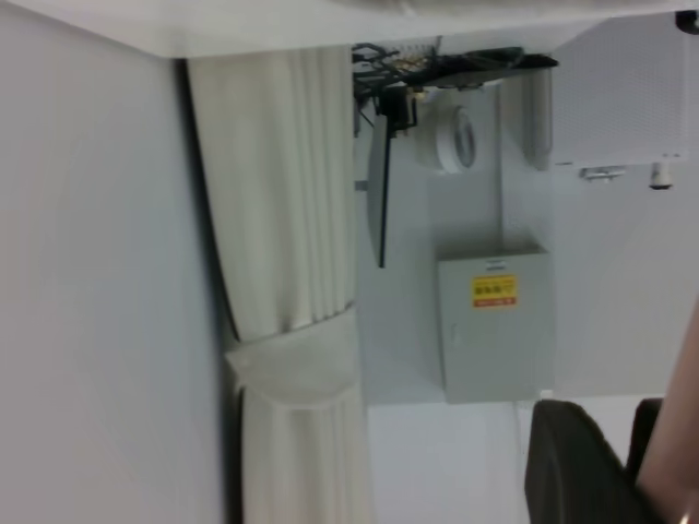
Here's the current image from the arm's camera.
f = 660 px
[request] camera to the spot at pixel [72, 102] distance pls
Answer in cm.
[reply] The range from the camera to the spot at pixel [72, 102] is 47.6 centimeters.
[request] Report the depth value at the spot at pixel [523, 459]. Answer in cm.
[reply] Along the camera's viewing axis, the spot at pixel [523, 459] is 324.9 centimeters out.
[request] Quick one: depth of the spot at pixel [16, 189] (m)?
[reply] From where the picture was taken, the spot at pixel [16, 189] is about 0.402 meters away.
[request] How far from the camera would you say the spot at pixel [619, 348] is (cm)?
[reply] The camera sees the spot at pixel [619, 348] at a depth of 310.6 centimeters.
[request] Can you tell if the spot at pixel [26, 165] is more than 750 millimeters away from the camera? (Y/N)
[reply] N
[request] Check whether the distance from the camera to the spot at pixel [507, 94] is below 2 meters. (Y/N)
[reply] N
